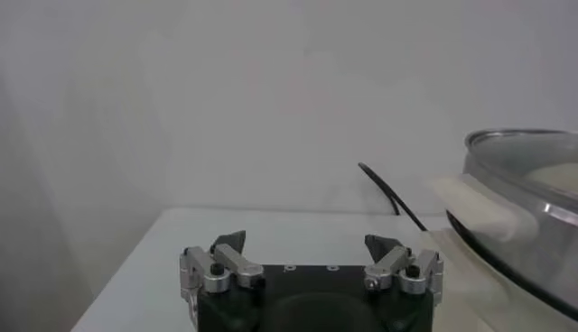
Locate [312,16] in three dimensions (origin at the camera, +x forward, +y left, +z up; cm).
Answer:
(46.1, -3.3, 23.5)

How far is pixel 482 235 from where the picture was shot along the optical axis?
9.90 inches

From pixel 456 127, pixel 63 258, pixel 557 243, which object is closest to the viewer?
pixel 557 243

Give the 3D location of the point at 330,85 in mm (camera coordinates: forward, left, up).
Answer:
(499, -68, 138)

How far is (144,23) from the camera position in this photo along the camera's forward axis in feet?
1.507

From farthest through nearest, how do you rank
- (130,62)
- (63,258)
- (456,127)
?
(63,258) > (456,127) > (130,62)

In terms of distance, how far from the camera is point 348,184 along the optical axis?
563mm

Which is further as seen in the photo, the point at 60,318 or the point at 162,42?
the point at 60,318

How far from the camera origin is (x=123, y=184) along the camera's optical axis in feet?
1.802

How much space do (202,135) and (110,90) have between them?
0.167 meters

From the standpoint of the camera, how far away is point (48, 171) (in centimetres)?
53.7

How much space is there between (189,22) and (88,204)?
1.268ft

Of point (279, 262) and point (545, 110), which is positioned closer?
point (279, 262)

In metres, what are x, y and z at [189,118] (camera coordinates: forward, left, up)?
(0.514, 0.176, 0.084)

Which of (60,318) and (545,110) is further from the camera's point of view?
(60,318)

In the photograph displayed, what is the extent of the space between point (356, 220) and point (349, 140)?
0.507 ft

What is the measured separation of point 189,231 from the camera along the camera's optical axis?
0.497m

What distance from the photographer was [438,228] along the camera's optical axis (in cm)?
57.4

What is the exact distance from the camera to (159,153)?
0.533 m

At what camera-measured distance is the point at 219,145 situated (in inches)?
20.91

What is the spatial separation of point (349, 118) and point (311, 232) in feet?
0.685

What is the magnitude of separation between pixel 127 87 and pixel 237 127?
194 millimetres

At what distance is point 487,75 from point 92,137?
2.265 ft
